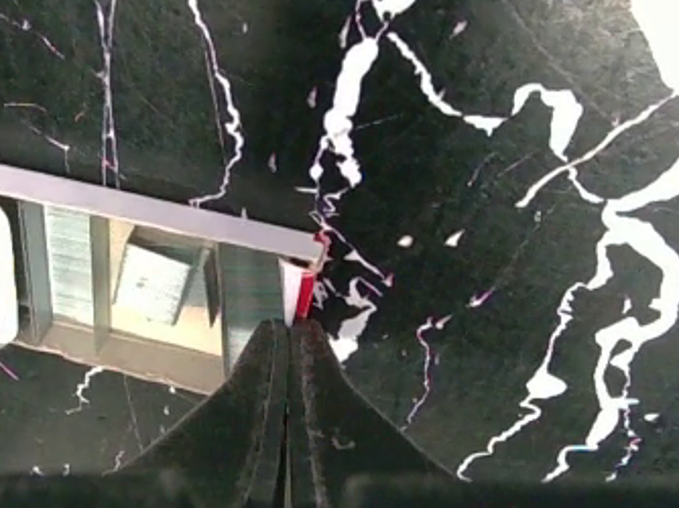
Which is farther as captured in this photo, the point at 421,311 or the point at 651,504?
the point at 421,311

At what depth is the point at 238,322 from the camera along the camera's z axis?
153mm

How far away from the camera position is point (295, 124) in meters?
0.127

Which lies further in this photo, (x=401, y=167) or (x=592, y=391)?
(x=592, y=391)

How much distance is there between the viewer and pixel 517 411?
0.533 ft

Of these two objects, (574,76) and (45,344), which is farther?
(45,344)

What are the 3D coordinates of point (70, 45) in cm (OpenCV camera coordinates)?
(-4.3, -3.3, 12.3)

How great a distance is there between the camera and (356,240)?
0.141 meters

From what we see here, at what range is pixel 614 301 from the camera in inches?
5.58

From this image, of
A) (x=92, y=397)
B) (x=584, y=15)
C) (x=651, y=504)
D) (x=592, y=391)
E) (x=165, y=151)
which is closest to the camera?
(x=651, y=504)

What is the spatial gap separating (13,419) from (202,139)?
3.91 inches

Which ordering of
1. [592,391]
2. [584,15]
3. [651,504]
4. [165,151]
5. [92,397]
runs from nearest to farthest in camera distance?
1. [651,504]
2. [584,15]
3. [165,151]
4. [592,391]
5. [92,397]

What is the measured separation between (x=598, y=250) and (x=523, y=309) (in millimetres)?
18

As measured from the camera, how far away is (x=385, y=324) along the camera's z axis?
15.2 centimetres

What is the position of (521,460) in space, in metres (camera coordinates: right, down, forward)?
(0.038, 0.044, 0.172)

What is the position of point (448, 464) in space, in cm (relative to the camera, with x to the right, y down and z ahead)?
(2.4, 4.6, 17.7)

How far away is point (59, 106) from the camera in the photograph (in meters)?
0.131

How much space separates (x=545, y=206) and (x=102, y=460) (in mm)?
125

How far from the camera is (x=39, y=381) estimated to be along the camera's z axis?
17.7cm

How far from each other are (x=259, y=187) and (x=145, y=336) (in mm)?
43

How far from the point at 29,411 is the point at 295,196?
0.094 m

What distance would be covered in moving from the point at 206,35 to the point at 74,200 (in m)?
0.040

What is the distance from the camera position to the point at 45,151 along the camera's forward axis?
0.450 feet
